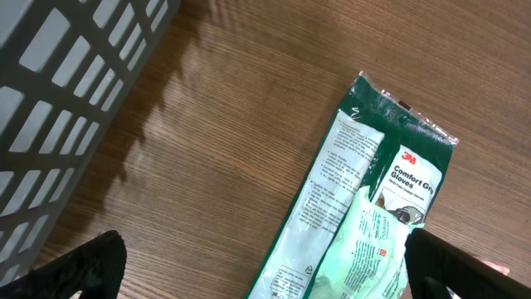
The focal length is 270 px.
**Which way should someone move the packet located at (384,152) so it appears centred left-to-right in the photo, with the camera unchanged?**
left

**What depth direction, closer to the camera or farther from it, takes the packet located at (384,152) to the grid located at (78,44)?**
closer

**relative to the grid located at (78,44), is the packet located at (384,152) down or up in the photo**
down

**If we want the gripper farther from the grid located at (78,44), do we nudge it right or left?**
right

